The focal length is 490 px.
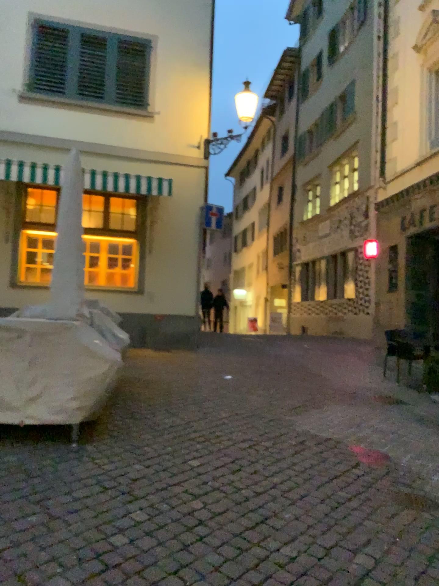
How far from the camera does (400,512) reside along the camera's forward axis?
122 inches

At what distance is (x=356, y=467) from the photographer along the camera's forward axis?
3.84m

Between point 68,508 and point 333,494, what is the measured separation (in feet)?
5.58

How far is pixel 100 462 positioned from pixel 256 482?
111cm

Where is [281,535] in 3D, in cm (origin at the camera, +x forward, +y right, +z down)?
(269, 34, 136)

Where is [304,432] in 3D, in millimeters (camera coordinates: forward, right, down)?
(4609, 803, 1370)

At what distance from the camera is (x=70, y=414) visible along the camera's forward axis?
3.80 m

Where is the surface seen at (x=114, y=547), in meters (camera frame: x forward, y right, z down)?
(2.44, -0.52, 1.29)

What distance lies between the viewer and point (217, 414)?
4.98 metres

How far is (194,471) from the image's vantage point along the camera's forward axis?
345cm

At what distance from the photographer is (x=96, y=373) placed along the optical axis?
3.86m

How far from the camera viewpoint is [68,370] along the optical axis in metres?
3.83

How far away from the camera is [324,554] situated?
2.55 m

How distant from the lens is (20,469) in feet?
10.6
